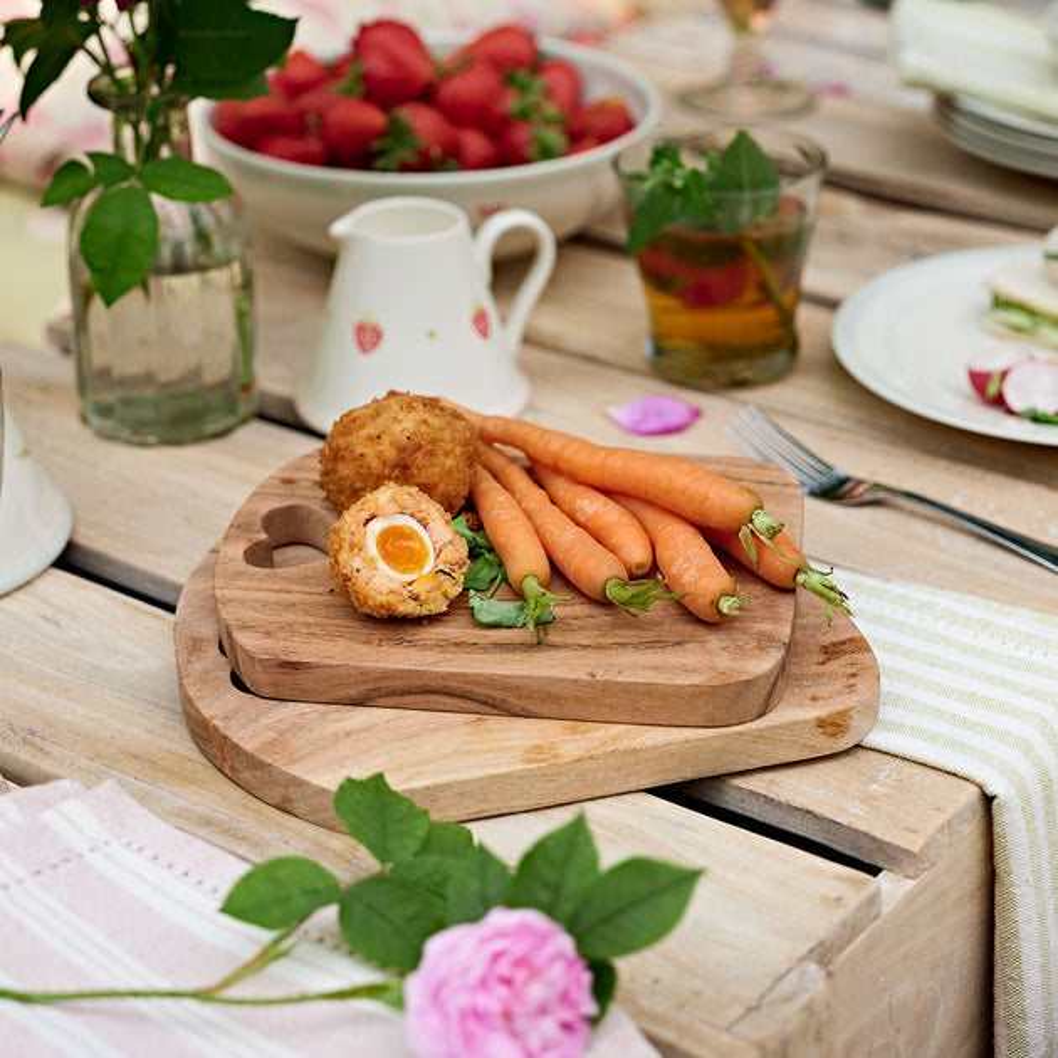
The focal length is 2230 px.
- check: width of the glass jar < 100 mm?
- Yes.
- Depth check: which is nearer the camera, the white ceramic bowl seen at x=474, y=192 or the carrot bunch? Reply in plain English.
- Of the white ceramic bowl seen at x=474, y=192 and the carrot bunch, the lower depth value goes to the carrot bunch.
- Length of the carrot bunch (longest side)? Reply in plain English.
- A ruler laid along the carrot bunch would read about 140 mm.
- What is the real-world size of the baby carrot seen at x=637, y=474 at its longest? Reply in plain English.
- Tip to tip, the baby carrot seen at x=637, y=474 measures about 123 mm.
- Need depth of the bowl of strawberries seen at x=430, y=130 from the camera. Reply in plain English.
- The distance from the camera to the bowl of strawberries seen at x=430, y=130 is 1072 mm.
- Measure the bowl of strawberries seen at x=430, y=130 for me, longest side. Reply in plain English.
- Based on the photo, the length of the bowl of strawberries seen at x=430, y=130 is estimated at 226 mm.
